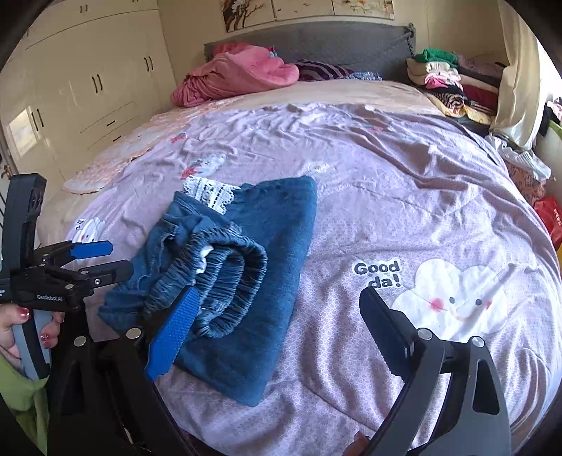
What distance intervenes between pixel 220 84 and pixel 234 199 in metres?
1.369

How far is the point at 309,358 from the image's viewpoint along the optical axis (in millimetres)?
141

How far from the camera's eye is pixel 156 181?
401 millimetres

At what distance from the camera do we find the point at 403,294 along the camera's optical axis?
0.159m

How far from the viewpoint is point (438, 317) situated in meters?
0.136

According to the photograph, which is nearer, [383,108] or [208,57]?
[383,108]

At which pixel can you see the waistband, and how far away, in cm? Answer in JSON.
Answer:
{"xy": [225, 267], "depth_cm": 17.8}

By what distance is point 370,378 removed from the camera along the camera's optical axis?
0.119 m

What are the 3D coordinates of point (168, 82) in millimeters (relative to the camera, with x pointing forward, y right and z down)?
(2140, -1514, -2032)

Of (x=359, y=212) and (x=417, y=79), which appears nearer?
(x=359, y=212)

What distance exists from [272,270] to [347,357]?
0.309 feet

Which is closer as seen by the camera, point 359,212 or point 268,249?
point 268,249

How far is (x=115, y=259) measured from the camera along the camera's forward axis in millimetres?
251

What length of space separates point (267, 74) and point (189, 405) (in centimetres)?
147.2

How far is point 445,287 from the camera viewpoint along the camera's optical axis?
0.153 meters

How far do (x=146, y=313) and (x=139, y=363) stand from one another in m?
0.103

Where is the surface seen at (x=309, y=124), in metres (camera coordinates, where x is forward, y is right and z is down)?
(0.470, 0.074, -0.254)

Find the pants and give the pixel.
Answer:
(267,246)

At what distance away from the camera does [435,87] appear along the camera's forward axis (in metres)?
0.949
